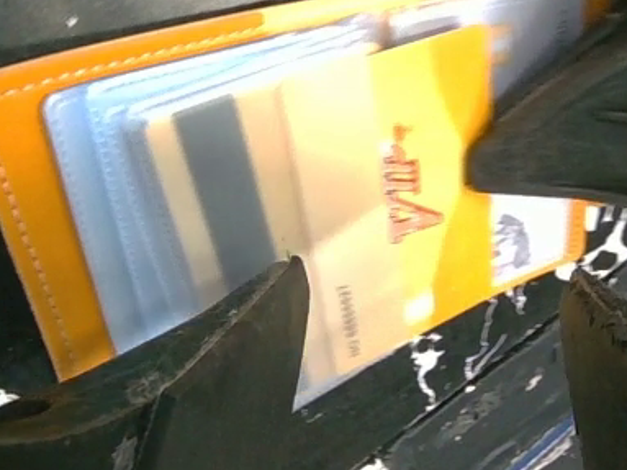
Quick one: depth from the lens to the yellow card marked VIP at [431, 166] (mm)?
175mm.
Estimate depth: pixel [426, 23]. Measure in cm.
16.2cm.
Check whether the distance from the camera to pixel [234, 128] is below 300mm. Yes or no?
Yes.
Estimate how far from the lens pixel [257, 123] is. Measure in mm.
148mm.
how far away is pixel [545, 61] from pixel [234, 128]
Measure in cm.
9.0cm.
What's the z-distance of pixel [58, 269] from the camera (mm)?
147mm.
